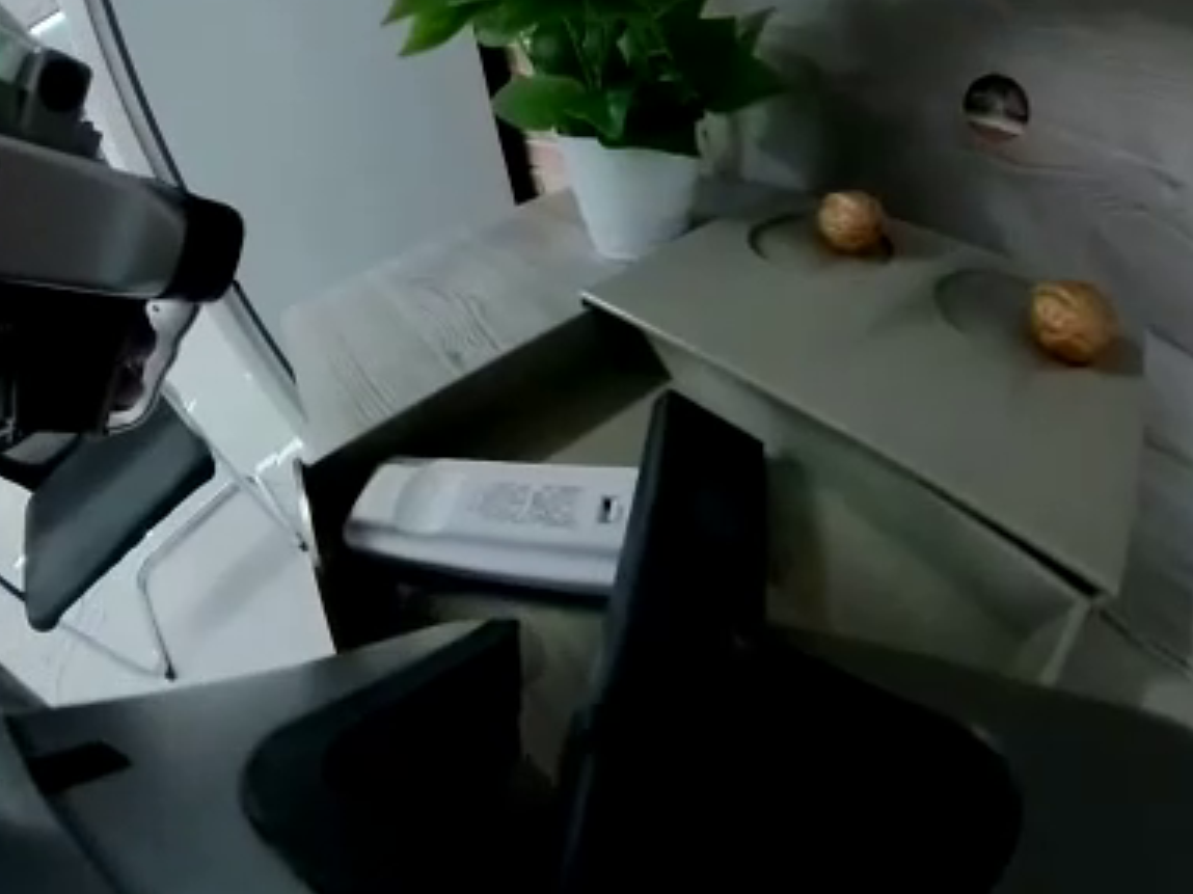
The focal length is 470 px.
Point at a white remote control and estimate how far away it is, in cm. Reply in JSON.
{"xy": [493, 518], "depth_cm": 16.7}
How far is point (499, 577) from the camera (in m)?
0.161
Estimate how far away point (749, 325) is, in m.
0.194
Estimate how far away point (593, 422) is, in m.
0.226
